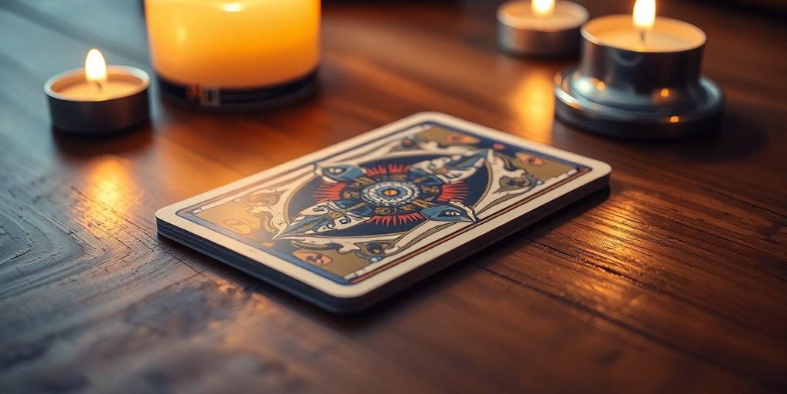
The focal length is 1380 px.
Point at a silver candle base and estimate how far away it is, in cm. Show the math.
Location: (636, 115)
Edge pixels: (555, 104), (720, 118)
Size in the image = √((720 - 555)² + (118 - 104)²) = 166 px
Actual size ≈ 6.0 cm
Distance = focal length · actual size / size in the image = 1380 · 6.0 / 166 = 49.9 cm
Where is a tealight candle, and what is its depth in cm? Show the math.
Location: (98, 97)
Edge pixels: (47, 101), (146, 94)
Size in the image = √((146 - 47)² + (101 - 94)²) = 99 px
Actual size ≈ 3.6 cm
Distance = focal length · actual size / size in the image = 1380 · 3.6 / 99 = 50.2 cm
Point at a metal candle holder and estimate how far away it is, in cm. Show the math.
Location: (638, 91)
Edge pixels: (555, 83), (723, 97)
Size in the image = √((723 - 555)² + (97 - 83)²) = 169 px
Actual size ≈ 6.1 cm
Distance = focal length · actual size / size in the image = 1380 · 6.1 / 169 = 49.8 cm
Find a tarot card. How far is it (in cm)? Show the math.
Location: (380, 207)
Edge pixels: (165, 235), (606, 166)
Size in the image = √((606 - 165)² + (235 - 166)²) = 446 px
Actual size ≈ 14.1 cm
Distance = focal length · actual size / size in the image = 1380 · 14.1 / 446 = 43.6 cm
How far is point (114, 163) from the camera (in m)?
0.480
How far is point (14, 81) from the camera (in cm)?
55.8
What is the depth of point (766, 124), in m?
0.519
